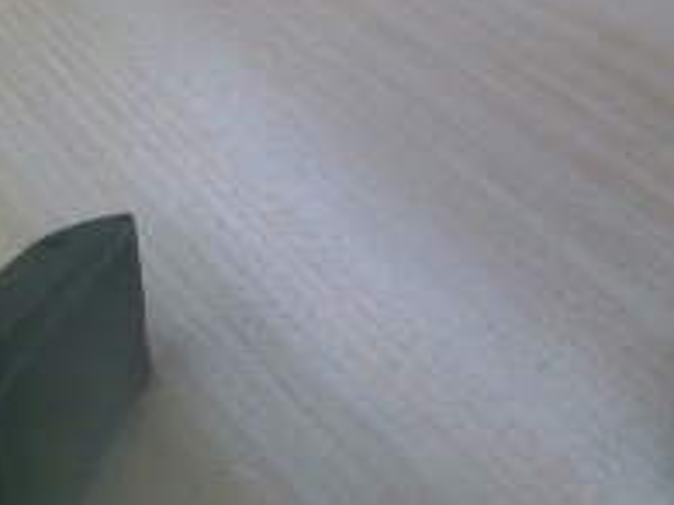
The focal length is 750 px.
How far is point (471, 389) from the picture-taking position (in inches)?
4.42

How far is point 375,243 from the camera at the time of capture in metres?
0.123

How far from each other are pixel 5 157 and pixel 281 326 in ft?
0.199

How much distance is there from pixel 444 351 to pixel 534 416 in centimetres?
1.6

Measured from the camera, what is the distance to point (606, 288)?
0.381 ft

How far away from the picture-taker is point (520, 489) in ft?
0.347

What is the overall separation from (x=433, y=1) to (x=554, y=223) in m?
0.052

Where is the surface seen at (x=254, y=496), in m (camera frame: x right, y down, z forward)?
(-0.011, 0.034, 0.109)

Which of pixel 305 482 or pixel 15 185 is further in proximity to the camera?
pixel 15 185

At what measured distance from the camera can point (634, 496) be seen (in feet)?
0.341

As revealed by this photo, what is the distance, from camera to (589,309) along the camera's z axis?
115 mm

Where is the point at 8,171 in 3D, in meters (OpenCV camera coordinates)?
(-0.058, -0.014, 0.136)

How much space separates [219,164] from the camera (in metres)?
0.133

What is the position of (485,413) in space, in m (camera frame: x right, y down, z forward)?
(0.022, 0.024, 0.111)

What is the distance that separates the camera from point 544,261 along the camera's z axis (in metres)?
0.119

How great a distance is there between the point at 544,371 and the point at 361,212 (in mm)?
39

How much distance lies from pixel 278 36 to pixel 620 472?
0.096 m

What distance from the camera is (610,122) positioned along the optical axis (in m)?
0.128

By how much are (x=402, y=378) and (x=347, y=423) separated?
0.010 meters

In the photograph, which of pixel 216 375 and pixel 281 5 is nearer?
pixel 216 375

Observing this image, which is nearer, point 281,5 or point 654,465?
point 654,465
